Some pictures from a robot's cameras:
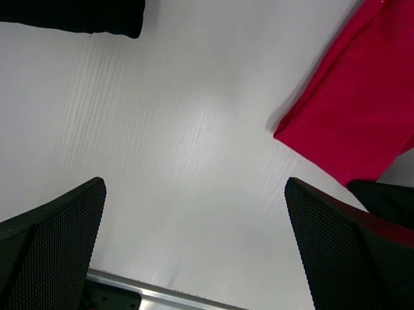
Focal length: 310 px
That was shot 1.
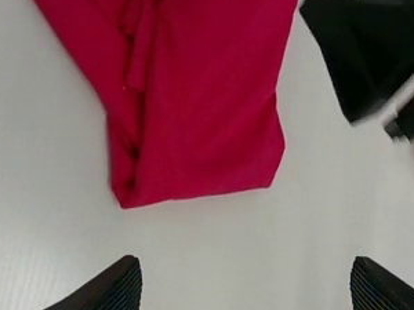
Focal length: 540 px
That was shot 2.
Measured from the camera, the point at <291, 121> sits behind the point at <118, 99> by 14 centimetres.
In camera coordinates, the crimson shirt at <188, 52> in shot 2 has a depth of 45 centimetres.
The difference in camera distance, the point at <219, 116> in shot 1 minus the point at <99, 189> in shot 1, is 20 centimetres.
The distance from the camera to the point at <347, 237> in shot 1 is 9 centimetres.
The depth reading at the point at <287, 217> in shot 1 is 40 centimetres.
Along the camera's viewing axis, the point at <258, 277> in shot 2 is 54 centimetres out.
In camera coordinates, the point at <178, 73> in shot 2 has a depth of 45 centimetres.
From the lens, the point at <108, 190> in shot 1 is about 38 centimetres away.
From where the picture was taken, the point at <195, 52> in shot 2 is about 45 centimetres away.
